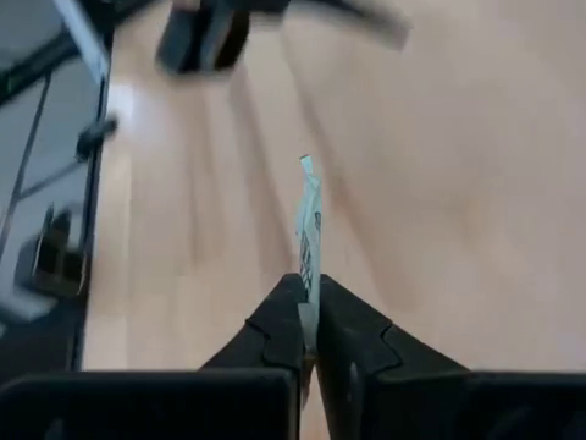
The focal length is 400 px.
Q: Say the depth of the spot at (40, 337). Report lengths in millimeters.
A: Close to 316 mm.
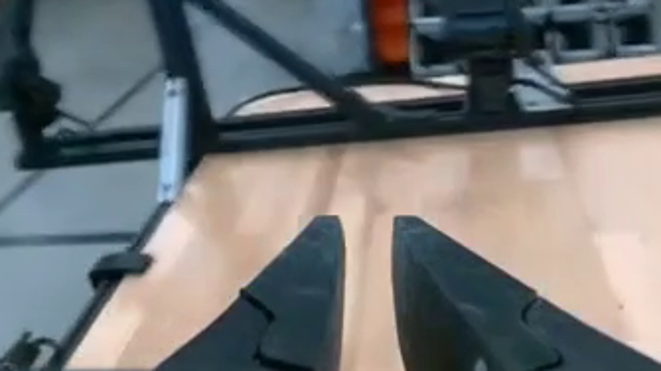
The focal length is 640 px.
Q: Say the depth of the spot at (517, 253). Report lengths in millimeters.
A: Close to 536 mm.
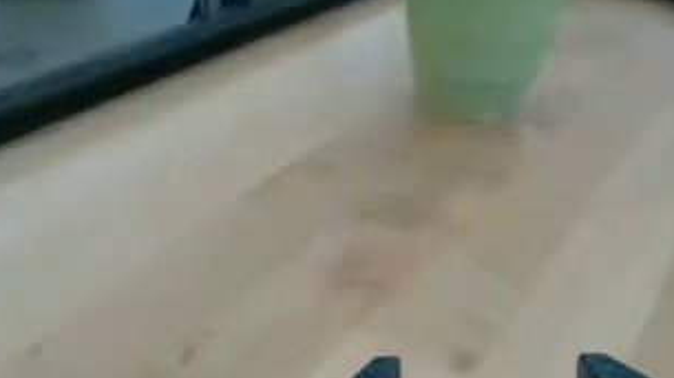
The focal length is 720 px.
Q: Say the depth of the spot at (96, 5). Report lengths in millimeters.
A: Close to 3009 mm.
